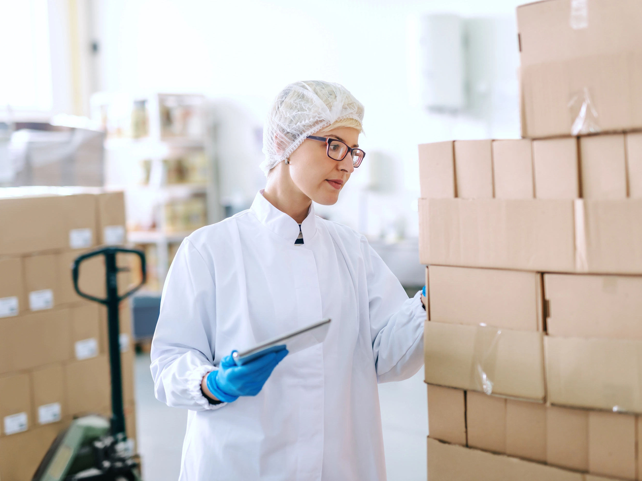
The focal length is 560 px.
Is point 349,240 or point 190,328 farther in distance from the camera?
point 349,240

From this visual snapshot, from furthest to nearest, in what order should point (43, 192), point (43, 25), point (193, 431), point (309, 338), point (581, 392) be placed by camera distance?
1. point (43, 25)
2. point (43, 192)
3. point (193, 431)
4. point (309, 338)
5. point (581, 392)

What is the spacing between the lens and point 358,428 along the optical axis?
59.7 inches

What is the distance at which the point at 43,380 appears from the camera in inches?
102

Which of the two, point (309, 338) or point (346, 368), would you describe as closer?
point (309, 338)

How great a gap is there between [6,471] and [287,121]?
212 centimetres

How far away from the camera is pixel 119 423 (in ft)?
7.86

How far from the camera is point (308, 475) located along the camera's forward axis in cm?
139

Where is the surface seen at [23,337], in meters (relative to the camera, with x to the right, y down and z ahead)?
(-1.31, 0.43, 2.53)

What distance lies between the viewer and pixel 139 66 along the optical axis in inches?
249

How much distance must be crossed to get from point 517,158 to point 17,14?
21.4 ft

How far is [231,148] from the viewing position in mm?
5789

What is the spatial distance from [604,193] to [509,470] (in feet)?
1.90

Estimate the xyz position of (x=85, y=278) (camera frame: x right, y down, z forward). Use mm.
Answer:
(-1140, 185, 2764)

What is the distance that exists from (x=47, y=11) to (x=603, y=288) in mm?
6760

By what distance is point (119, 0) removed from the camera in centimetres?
641

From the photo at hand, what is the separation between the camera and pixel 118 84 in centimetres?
654

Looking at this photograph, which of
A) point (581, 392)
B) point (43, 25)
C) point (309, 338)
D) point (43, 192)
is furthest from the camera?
point (43, 25)

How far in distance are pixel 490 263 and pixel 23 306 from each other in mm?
2181

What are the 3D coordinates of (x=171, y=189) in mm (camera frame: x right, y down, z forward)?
(-1509, -513, 5741)

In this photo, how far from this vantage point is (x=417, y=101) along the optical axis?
415 centimetres

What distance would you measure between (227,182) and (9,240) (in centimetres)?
346
